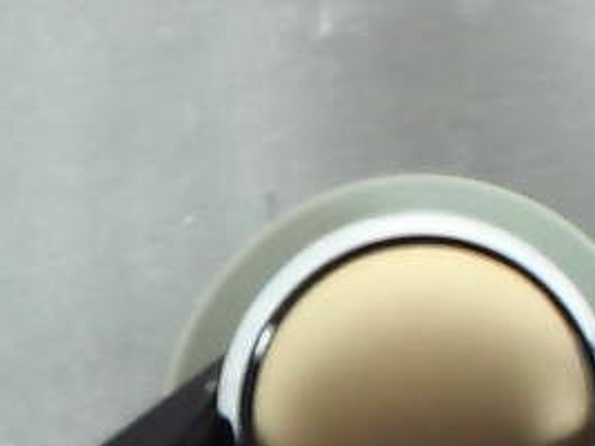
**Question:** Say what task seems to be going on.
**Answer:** Unclear; perhaps handling a round object

**Question:** Is distance camera to the point located at column 138, row 132 smaller than 30 cm?
**Answer:** no

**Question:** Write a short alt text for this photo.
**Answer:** Round beige-centered object with a shiny rim on a grey surface

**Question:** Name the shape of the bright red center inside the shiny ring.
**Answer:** It's round, but beige, not red.

